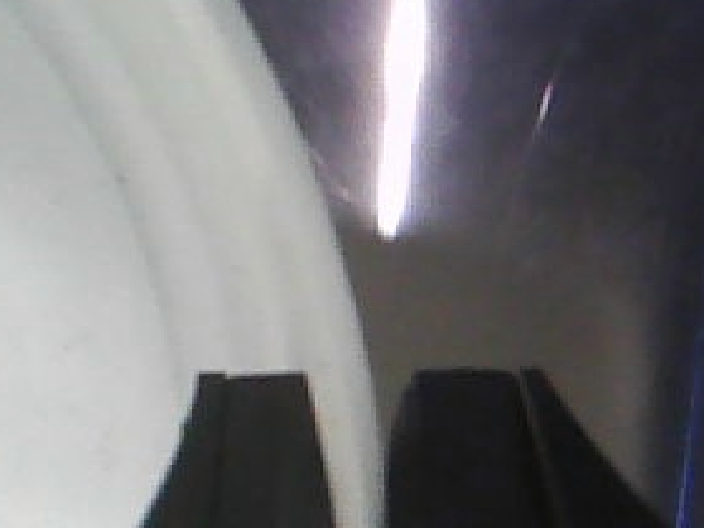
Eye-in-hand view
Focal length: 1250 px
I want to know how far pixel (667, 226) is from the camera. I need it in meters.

The depth is 0.239 m.

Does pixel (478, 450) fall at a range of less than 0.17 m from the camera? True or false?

true

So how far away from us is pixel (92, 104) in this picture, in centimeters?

That's 13.5 cm.

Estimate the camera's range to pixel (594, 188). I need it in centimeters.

Close to 24.5 cm.

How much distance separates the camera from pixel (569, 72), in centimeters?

Roughly 24.7 cm from the viewpoint.

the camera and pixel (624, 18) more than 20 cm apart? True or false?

true

